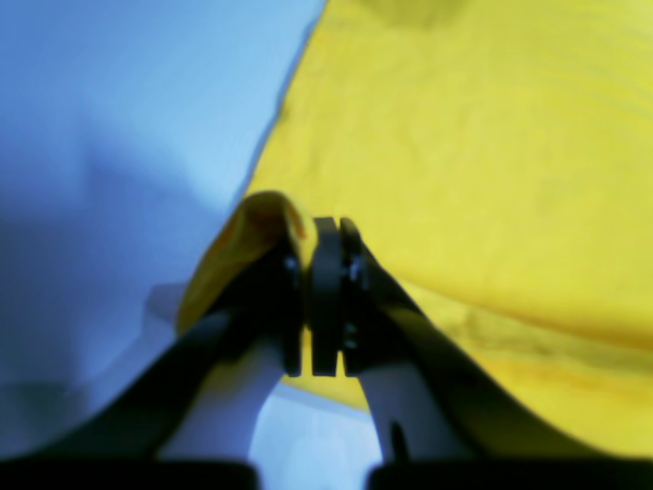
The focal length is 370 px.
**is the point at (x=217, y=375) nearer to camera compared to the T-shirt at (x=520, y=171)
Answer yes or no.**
Yes.

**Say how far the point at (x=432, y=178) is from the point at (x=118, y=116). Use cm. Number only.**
16.9

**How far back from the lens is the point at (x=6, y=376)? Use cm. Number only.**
14.5

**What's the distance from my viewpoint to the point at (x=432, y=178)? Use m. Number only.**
0.209

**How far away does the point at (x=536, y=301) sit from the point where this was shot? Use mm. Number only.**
202

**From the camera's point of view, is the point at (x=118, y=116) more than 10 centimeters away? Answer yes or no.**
Yes.

